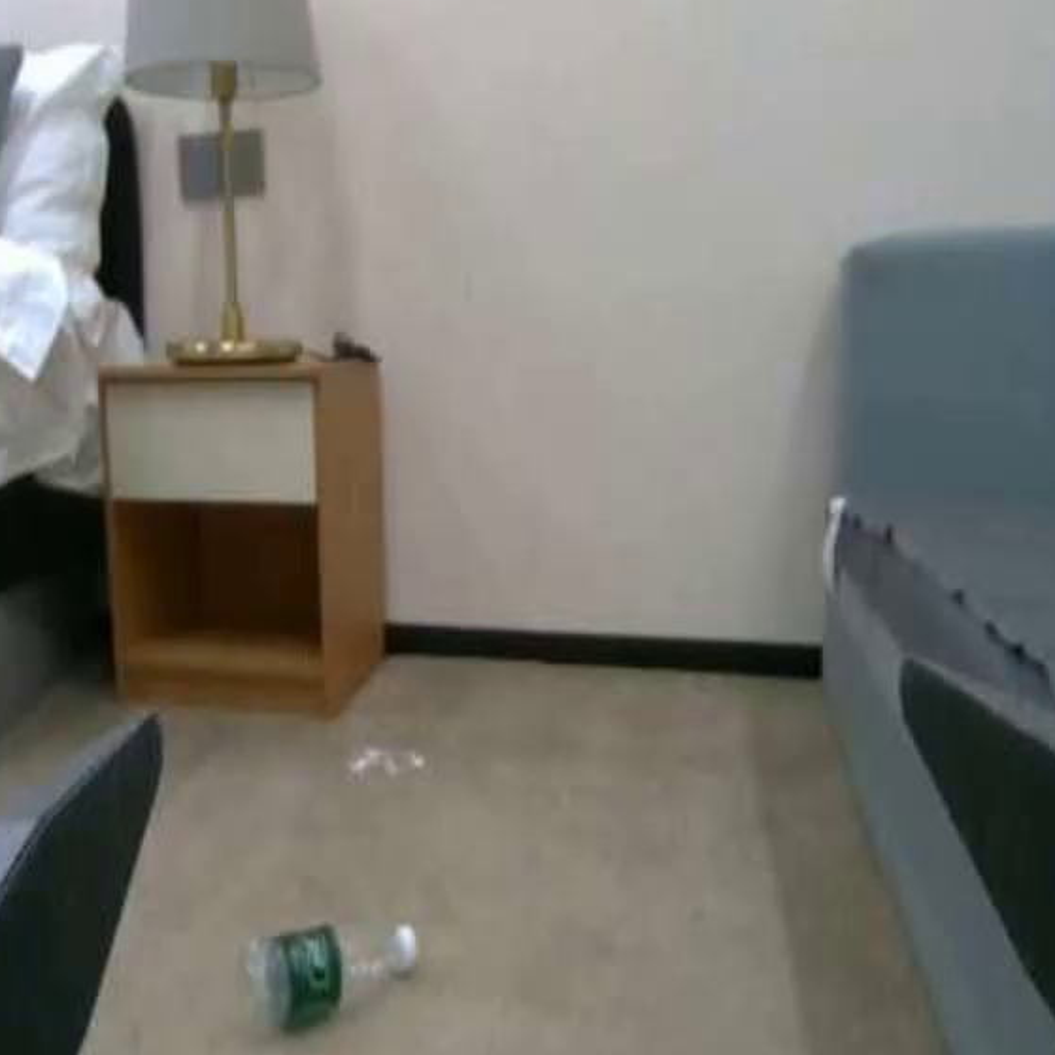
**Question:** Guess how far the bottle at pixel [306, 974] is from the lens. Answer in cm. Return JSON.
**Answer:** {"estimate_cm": 85.1}

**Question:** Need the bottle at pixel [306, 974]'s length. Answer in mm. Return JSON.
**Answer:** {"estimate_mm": 166}

